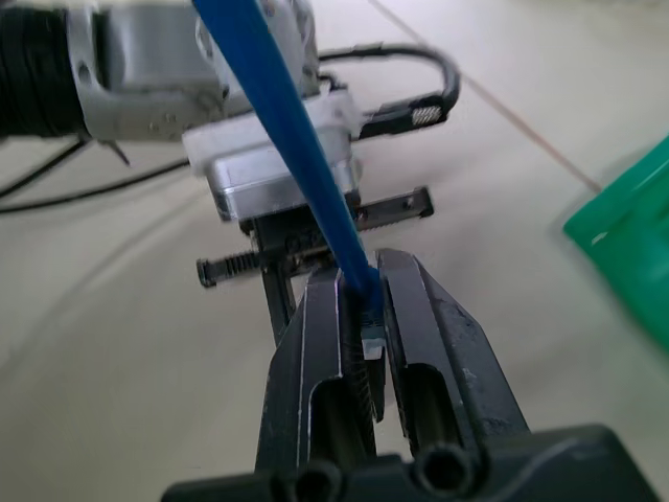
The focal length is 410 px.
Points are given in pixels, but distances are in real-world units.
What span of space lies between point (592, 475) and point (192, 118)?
184mm

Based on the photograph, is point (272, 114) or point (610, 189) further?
point (610, 189)

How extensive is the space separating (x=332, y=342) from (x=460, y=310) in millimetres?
23

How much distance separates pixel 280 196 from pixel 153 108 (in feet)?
0.300

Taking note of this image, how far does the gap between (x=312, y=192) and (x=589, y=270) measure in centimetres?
22.5

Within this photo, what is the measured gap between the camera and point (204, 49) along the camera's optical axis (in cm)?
17.0

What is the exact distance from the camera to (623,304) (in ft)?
0.725

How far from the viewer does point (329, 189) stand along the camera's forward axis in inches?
2.60

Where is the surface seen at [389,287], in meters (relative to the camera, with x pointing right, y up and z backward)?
(0.011, -0.007, -0.077)

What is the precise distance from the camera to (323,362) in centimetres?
6.7

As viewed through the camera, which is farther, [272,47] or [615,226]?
[615,226]

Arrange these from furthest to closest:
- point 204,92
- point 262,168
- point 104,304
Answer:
point 104,304 > point 204,92 > point 262,168

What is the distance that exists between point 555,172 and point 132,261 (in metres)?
0.278

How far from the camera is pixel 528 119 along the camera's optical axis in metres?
0.256

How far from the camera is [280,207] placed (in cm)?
12.9

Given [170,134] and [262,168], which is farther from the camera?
[170,134]

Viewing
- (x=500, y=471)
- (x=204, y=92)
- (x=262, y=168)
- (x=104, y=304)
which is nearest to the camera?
(x=500, y=471)

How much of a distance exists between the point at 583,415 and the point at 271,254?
16.3 cm

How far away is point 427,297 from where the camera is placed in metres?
0.075

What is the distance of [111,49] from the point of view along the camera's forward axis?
16.9 cm

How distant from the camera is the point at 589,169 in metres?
0.237

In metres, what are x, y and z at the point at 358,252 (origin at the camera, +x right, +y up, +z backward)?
(0.005, 0.000, -0.075)

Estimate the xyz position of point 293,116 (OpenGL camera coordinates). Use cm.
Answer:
(-0.5, 2.0, -6.0)
